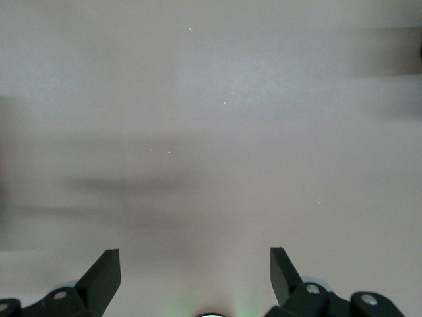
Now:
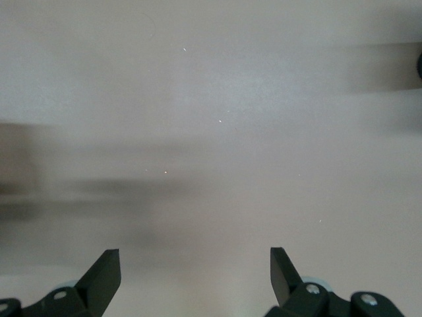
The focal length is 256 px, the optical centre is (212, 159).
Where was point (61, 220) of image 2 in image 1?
[65, 198]
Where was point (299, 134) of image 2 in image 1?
[302, 117]
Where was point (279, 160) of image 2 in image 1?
[281, 142]
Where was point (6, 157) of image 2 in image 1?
[11, 135]
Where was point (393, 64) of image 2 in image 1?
[396, 48]
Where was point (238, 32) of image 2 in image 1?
[244, 13]
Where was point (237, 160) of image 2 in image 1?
[240, 142]
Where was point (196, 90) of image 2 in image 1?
[201, 71]
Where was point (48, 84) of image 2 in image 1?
[53, 61]
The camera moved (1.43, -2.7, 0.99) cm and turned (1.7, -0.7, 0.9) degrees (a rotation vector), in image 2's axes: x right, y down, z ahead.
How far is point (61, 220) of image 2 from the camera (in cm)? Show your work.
Match in image 1: (65, 198)
Lens distortion: small
Corrected for the turn = (65, 198) rotated by (-1.7, 0.7, -0.9) degrees = (69, 208)
Parallax in y = 208 - 220 = -12 px
Pixels from centre = 208 - 159 = 49 px
Depth = (focal length * move down - pixels from centre * move ahead) / parallax = (256 * (-2.7) - 49 * 0.99) / (-12) = (-691.2 - 48.51) / (-12) = -739.71 / (-12) = 61.6 cm
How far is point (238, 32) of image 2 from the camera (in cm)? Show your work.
Match in image 1: (244, 13)
Lens distortion: small
Corrected for the turn = (244, 13) rotated by (-1.7, 0.7, -0.9) degrees = (244, 22)
Parallax in y = 22 - 32 = -10 px
Pixels from centre = 22 - 159 = -137 px
Depth = (focal length * move down - pixels from centre * move ahead) / parallax = (256 * (-2.7) - (-137) * 0.99) / (-10) = (-691.2 - (-135.63)) / (-10) = -555.57 / (-10) = 55.6 cm
